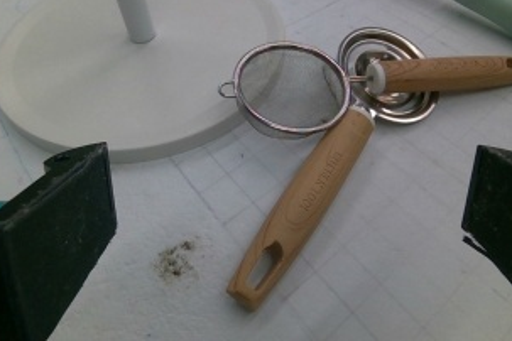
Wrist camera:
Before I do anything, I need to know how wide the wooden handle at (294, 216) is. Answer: 0.022 m
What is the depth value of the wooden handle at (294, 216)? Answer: 0.173 m
